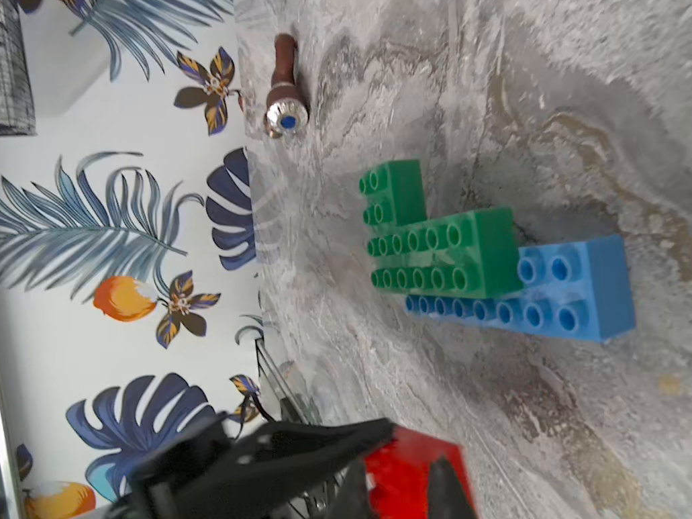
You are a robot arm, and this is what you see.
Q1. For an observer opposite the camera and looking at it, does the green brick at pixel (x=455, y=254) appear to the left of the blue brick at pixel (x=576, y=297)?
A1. no

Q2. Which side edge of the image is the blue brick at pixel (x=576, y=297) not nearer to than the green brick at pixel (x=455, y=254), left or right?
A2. left

